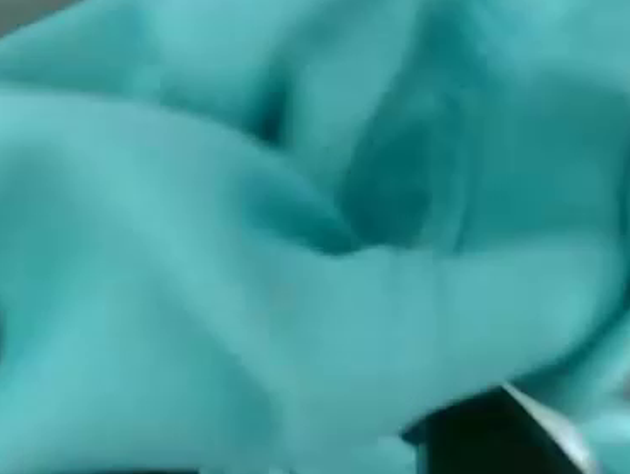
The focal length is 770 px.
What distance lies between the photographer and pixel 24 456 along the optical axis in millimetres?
97

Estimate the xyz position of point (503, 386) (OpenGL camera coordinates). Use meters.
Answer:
(0.027, -0.022, -0.115)

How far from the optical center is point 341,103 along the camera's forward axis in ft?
0.330

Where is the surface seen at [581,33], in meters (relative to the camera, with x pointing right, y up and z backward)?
(0.032, 0.024, -0.095)

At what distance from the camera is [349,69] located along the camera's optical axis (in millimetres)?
99

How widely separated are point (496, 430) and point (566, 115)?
0.042 metres

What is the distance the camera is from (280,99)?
0.100 meters

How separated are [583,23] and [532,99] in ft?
0.036

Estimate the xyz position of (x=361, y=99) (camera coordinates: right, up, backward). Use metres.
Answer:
(0.006, 0.018, -0.101)

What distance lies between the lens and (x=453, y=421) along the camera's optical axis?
107mm

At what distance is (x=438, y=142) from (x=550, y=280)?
25 millimetres

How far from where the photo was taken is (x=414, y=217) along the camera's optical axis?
4.27 inches

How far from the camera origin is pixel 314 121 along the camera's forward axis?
10.1 centimetres

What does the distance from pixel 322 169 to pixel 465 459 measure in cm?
4.2

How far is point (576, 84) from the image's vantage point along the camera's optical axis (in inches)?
3.90

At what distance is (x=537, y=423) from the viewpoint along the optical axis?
0.106 meters
